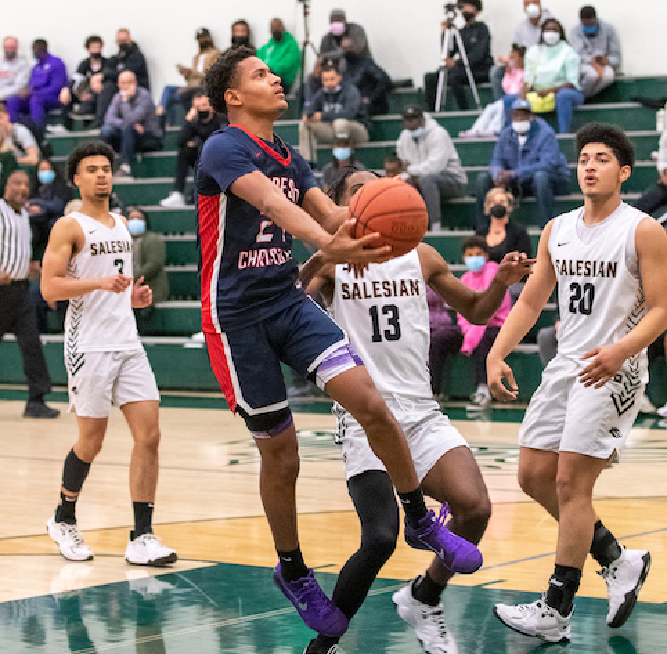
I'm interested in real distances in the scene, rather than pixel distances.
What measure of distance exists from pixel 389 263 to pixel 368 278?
0.10 m

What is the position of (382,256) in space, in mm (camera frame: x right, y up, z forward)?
(136, 196, 3689)

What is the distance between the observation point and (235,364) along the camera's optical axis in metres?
4.14

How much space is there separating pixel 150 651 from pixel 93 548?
204 centimetres

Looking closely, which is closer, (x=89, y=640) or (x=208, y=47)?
(x=89, y=640)

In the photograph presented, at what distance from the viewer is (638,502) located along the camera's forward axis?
24.5 feet

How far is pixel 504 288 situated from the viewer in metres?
4.68

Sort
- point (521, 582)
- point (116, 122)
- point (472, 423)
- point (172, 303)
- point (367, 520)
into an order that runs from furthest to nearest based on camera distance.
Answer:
point (116, 122), point (172, 303), point (472, 423), point (521, 582), point (367, 520)

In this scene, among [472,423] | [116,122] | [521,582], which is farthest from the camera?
[116,122]

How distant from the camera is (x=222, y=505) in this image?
7.73 meters

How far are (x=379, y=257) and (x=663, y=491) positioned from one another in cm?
463

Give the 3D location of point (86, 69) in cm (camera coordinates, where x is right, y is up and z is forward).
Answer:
(-350, 365, 1875)

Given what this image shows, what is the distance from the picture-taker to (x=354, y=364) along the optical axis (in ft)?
13.3

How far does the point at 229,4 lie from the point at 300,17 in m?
1.24

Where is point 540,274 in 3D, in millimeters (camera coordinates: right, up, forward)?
(775, 197, 4988)

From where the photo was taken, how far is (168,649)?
474 centimetres

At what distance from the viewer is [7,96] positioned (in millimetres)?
19388

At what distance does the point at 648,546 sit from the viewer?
631 centimetres

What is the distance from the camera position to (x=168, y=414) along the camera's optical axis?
40.6 feet

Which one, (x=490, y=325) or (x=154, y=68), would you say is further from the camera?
(x=154, y=68)

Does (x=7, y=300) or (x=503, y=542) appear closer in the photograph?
(x=503, y=542)

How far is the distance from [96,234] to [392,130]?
32.3ft

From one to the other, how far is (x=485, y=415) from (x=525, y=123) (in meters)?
3.77
